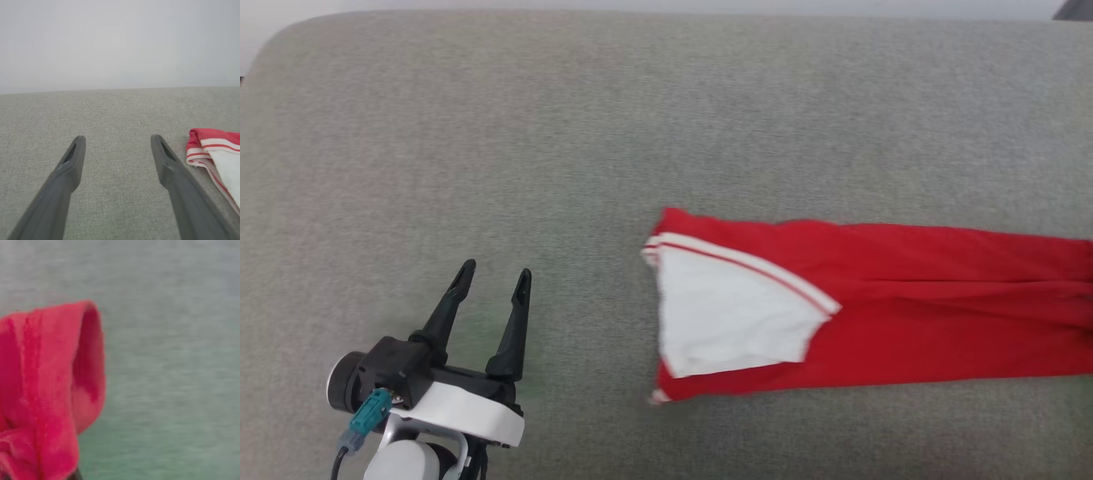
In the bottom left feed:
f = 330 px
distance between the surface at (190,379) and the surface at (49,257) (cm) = 7.1
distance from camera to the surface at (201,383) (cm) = 12.7
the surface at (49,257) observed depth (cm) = 13.2
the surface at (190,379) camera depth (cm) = 12.6
